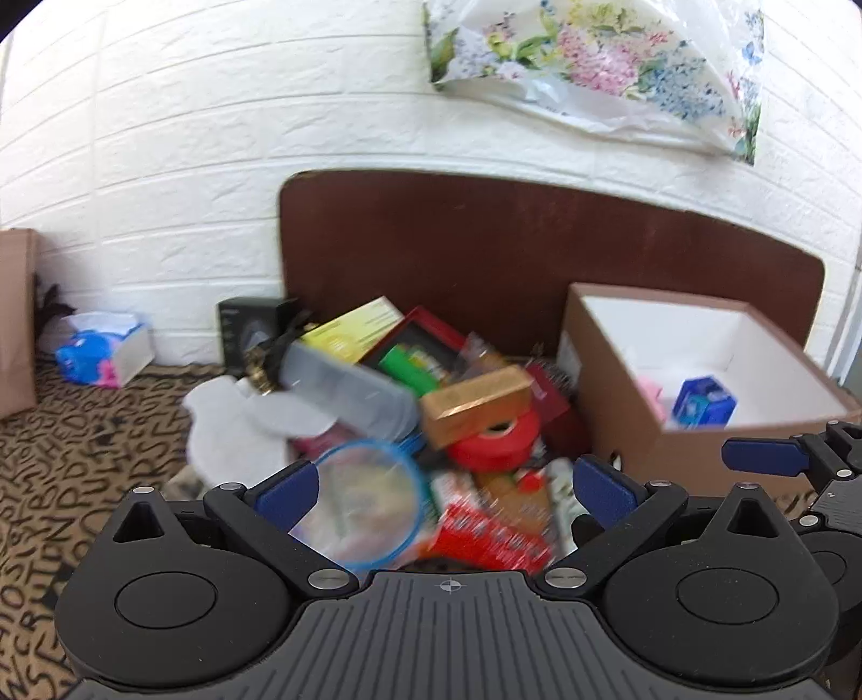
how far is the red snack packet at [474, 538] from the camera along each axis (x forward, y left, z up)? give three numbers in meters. (0.249, -0.018, -0.113)
